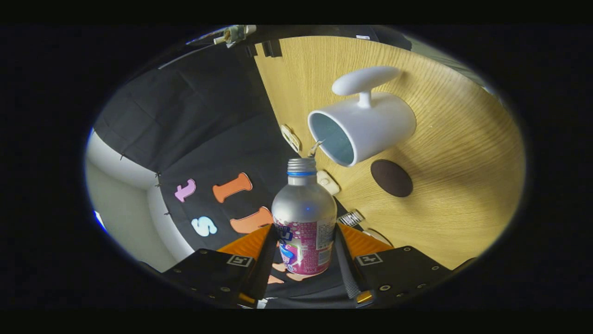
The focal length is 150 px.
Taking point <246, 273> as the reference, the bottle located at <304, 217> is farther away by 5 cm.
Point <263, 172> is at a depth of 77 cm.
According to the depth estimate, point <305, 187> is 12 cm from the camera.
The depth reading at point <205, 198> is 75 cm.
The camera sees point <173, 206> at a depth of 74 cm.
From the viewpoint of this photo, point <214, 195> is 75 cm away.
